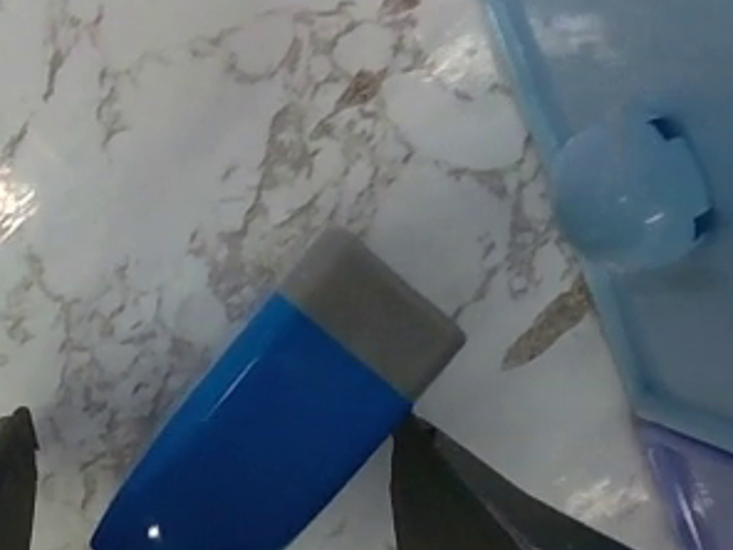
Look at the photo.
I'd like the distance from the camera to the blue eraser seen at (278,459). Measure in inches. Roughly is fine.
5
